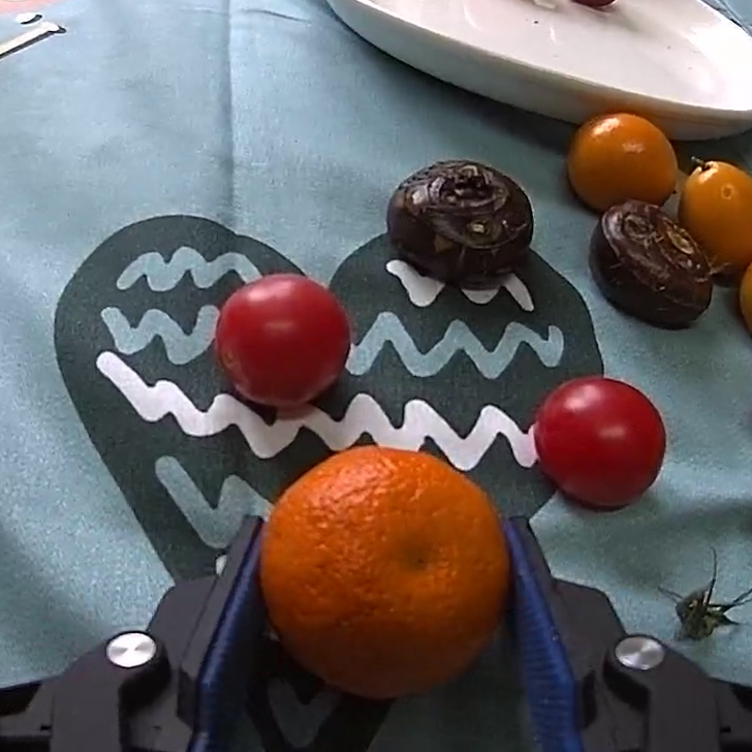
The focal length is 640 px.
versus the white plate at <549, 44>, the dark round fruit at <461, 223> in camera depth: closer
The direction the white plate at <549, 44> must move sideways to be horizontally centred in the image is left.
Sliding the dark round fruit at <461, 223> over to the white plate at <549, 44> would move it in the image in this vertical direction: up.
